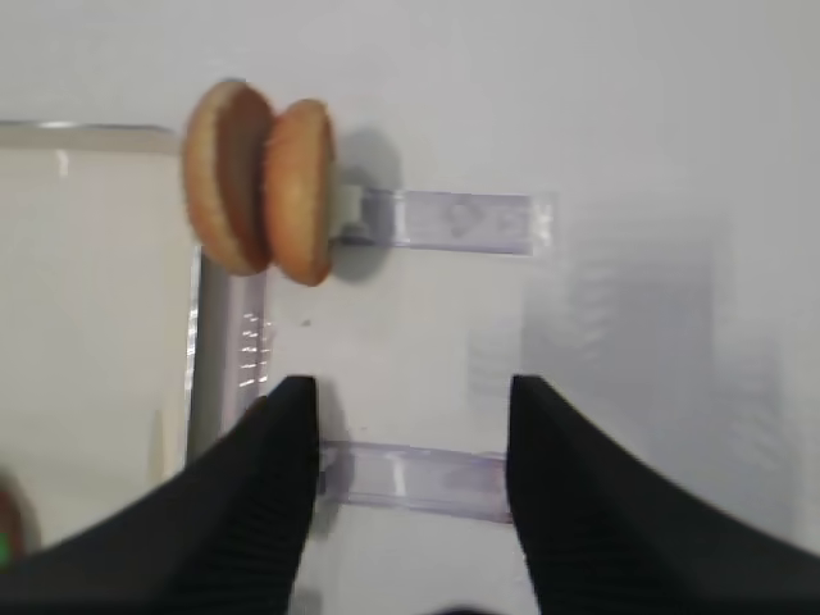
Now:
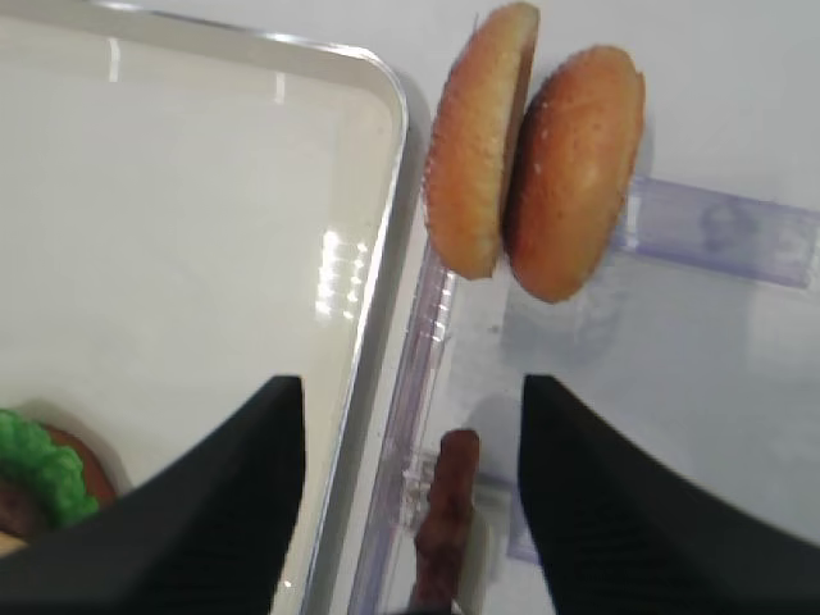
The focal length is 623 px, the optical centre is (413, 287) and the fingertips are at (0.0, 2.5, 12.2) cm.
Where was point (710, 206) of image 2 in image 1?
[450, 204]
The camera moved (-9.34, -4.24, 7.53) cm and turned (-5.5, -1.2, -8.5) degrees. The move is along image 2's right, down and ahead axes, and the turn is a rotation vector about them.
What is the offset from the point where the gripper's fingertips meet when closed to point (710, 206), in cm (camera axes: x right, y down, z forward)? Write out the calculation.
Match in image 1: (450, 204)
Lens distortion: small
Without the rotation = (450, 204) rotated by (5.5, 1.2, 8.5) degrees = (480, 150)
Parallax in x = 480 - 710 = -230 px
Pixels from centre = 480 - 413 = 67 px
Depth = (focal length × move right - pixels from centre × move ahead) / parallax = (623 × (-9.34) - 67 × 7.53) / (-230) = (-5818.82 - 504.51) / (-230) = -6323.33 / (-230) = 27.5 cm
Right of the camera = (x - centre x) × depth / focal length = (710 - 413) × 27.5 / 623 = 13.1 cm
Down from the camera = (y - centre y) × depth / focal length = (206 - 287) × 27.5 / 623 = -3.6 cm
Offset = (right, down, depth) - fingertips = (13.1, -3.6, 27.5) - (0.0, 2.5, 12.2) = (13.1, -6.1, 15.3) cm
Would the fingertips close on that exact spot? no
